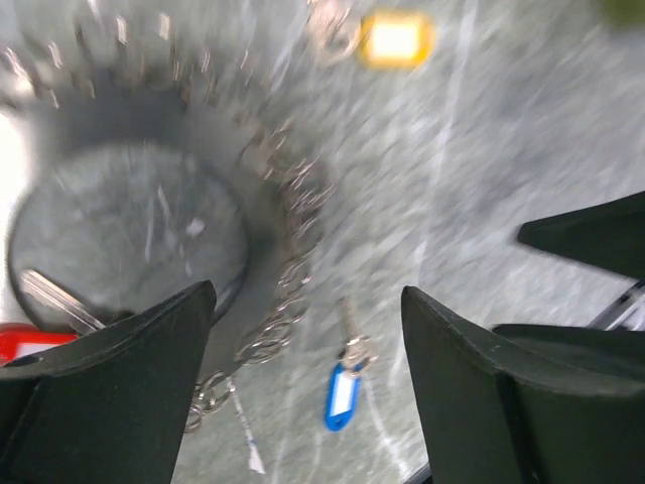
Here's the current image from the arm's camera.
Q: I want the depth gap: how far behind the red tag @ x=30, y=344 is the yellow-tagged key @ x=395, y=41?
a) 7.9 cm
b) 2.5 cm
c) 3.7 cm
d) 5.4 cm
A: d
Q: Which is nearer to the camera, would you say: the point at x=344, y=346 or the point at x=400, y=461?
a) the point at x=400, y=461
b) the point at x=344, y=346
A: b
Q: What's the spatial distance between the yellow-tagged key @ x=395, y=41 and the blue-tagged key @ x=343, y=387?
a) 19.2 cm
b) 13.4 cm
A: a
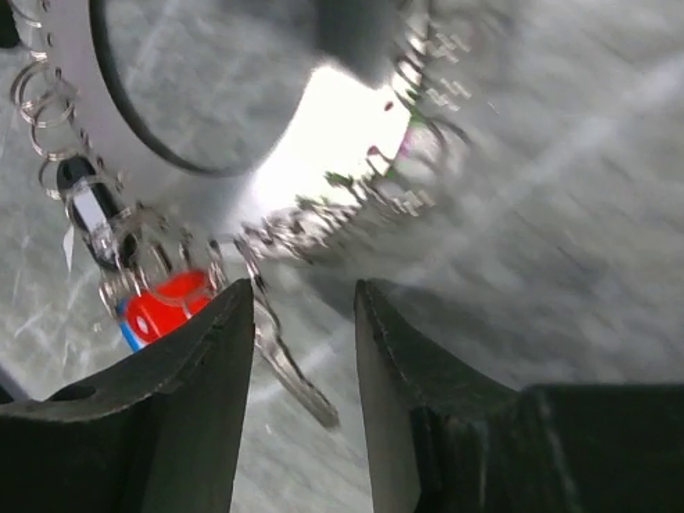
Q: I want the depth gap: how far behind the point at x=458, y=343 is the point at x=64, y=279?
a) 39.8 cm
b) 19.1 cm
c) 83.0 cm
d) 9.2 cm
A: d
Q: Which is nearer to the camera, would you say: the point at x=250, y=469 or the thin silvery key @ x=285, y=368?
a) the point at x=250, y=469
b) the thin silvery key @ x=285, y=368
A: b
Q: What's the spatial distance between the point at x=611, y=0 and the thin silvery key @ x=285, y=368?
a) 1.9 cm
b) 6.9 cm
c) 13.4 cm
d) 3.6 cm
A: c
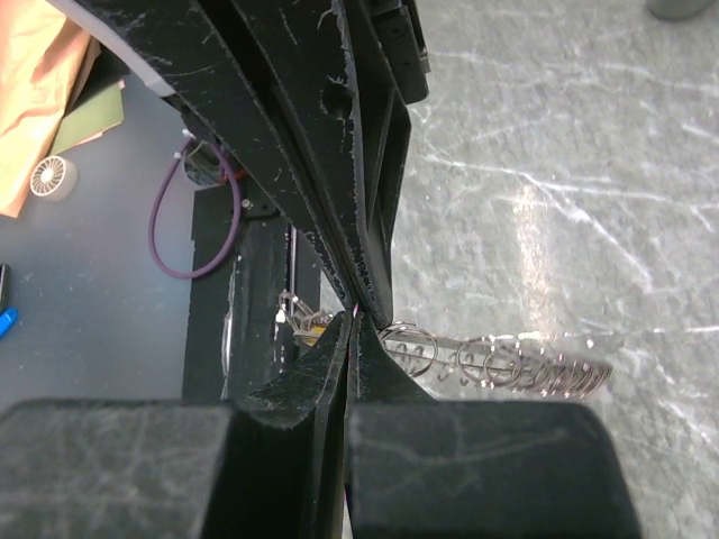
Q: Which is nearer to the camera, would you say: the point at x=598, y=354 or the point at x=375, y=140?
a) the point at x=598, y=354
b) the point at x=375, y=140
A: b
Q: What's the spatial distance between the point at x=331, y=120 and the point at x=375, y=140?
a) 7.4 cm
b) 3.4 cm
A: b
